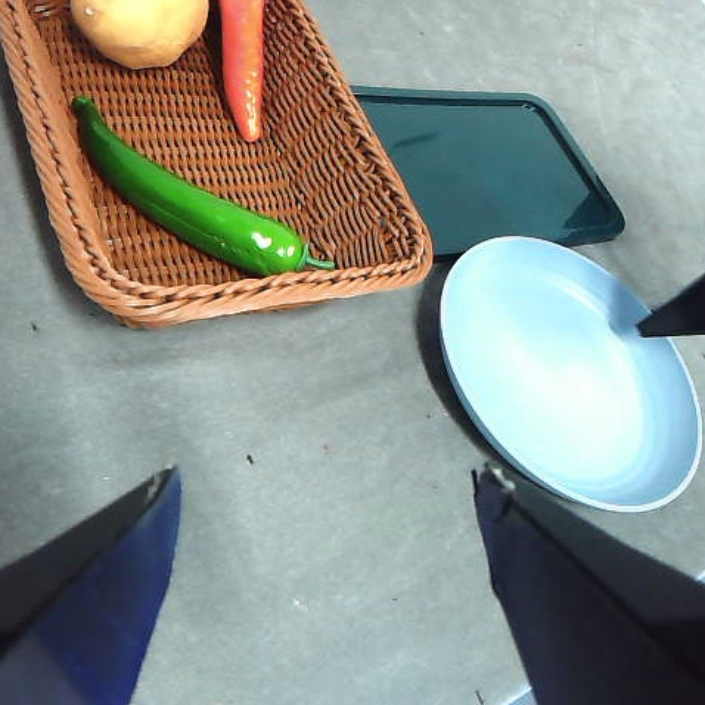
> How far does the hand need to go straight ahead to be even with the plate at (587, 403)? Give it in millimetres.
296
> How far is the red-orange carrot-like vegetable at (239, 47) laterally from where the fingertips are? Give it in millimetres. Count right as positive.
-58
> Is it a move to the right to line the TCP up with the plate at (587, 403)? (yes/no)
Yes
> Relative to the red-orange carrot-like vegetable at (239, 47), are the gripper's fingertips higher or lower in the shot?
Lower
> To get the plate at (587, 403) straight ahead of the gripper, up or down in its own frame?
down
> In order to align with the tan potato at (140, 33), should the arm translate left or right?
left
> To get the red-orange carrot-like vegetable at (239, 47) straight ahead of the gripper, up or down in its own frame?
up
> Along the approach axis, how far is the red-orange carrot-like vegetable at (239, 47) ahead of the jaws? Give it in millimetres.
352
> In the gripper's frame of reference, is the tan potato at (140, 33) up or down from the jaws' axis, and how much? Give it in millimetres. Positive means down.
-108
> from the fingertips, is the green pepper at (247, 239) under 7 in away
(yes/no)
No
